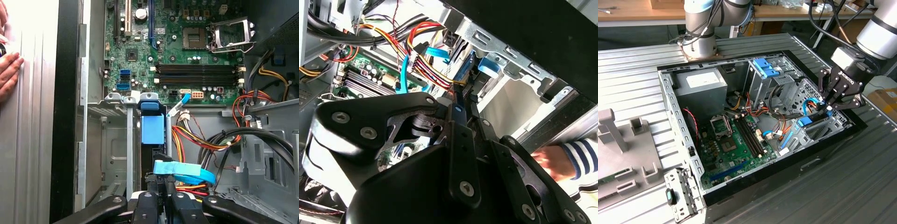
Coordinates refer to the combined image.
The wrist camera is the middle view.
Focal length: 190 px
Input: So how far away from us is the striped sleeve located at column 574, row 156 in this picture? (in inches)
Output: 14.6
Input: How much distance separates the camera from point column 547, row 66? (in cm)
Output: 12.8
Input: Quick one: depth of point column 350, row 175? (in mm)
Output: 66
